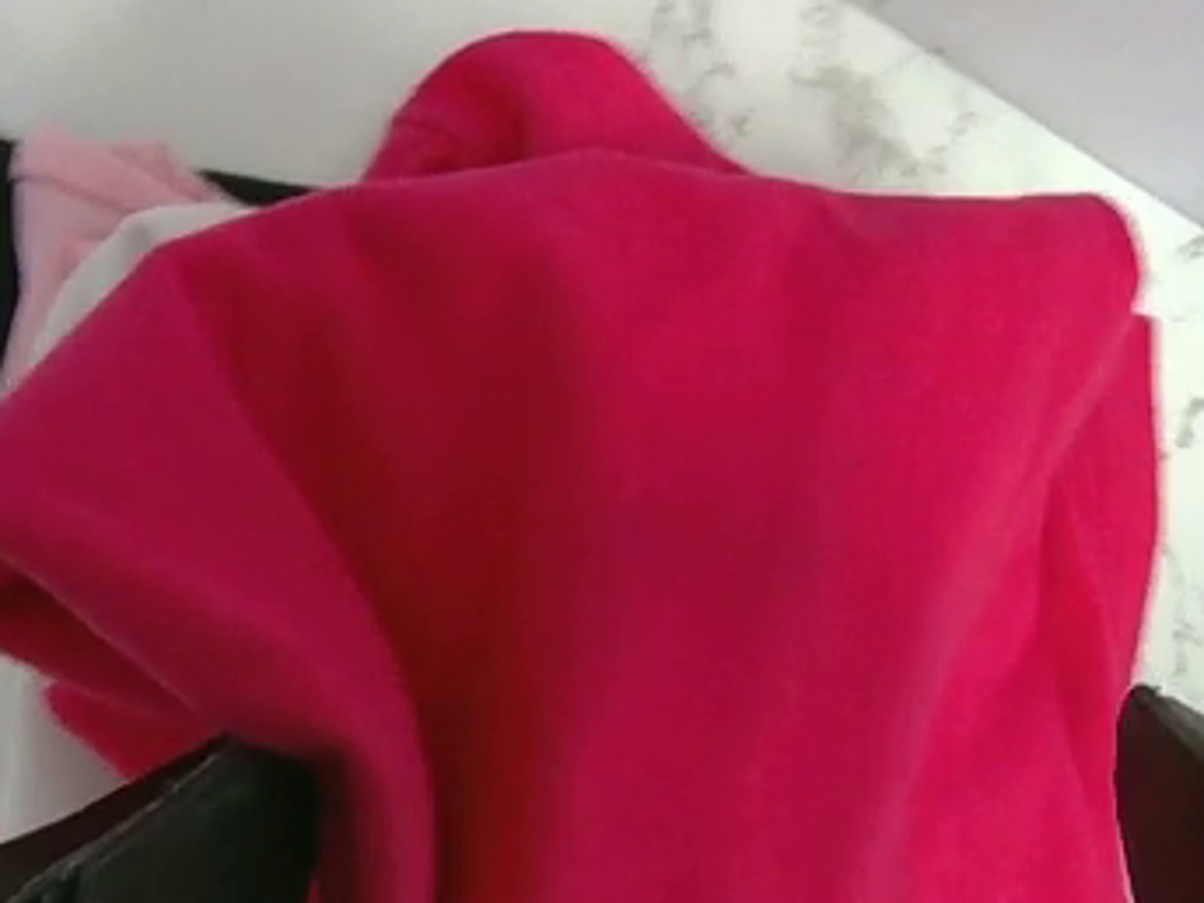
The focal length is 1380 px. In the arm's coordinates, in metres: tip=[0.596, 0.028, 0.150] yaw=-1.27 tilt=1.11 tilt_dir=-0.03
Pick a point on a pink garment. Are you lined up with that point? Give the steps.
Pink garment: pixel (666, 516)
Where the gripper would land if lowered straight down: (608, 738)
Error right in the image ~ 0.008 m
Error up in the image ~ 0.028 m
Image right, in the arm's axes = (cos(yaw), sin(yaw)) = (cos(-1.27), sin(-1.27)) = (0.296, -0.955)
Image up, in the arm's axes = (-sin(yaw), cos(yaw)) = (0.955, 0.296)
Move = error right * image right + error up * image up = 0.008 * (0.296, -0.955) + 0.028 * (0.955, 0.296) = (0.029, 0.001) m
New position = tip + move = (0.596, 0.028) + (0.029, 0.001) = (0.625, 0.029) m
Length of the move = sqrt(0.029**2 + 0.001**2) = 0.029 m
Lined up (within 0.02 m)? 0.029 >= 0.02, so no
